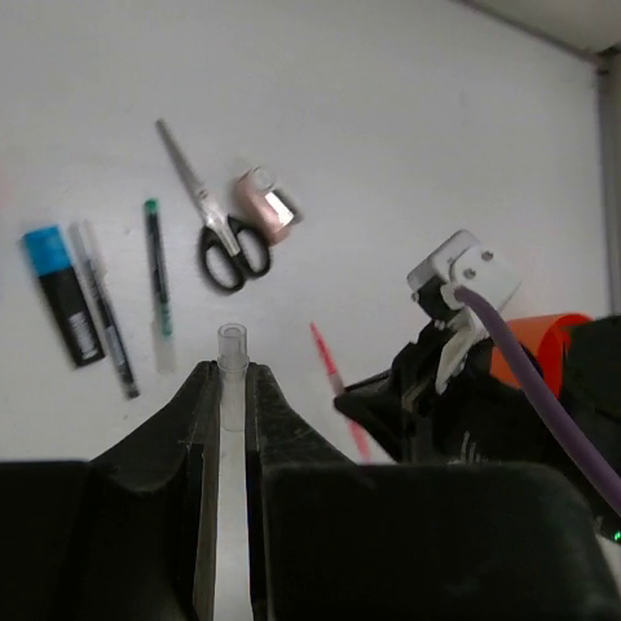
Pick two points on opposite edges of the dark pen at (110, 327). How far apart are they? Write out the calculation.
Physical span: about 13.9 cm
Endpoints: (78, 224), (132, 397)
Apparent span = sqrt((132 - 78)^2 + (397 - 224)^2) = 181 px
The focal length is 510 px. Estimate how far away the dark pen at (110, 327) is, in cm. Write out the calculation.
Depth = focal length * physical span / apparent span = 510 * 13.9 / 181 = 39.2 cm
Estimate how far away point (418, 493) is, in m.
0.033
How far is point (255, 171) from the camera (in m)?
0.432
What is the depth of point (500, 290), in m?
0.260
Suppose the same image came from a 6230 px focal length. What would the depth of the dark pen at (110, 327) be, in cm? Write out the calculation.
Depth = focal length * physical span / apparent span = 6230 * 13.9 / 181 = 478.4 cm
